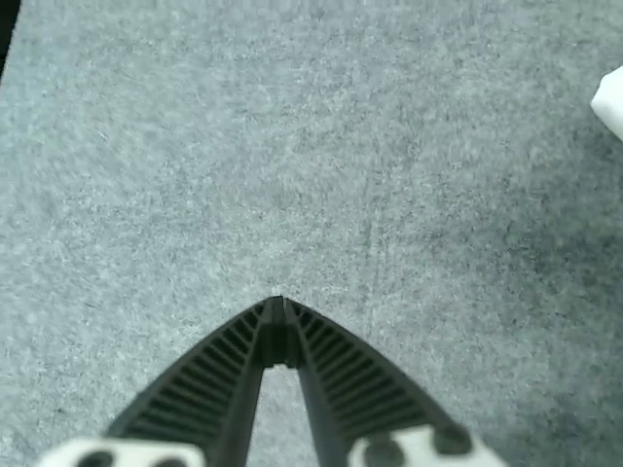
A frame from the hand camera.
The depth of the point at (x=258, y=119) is 32.3 cm.
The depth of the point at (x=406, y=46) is 30.1 cm.
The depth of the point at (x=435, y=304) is 26.4 cm.
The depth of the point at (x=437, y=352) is 25.8 cm.
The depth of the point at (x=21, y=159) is 37.9 cm.
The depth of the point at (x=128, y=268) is 32.8 cm.
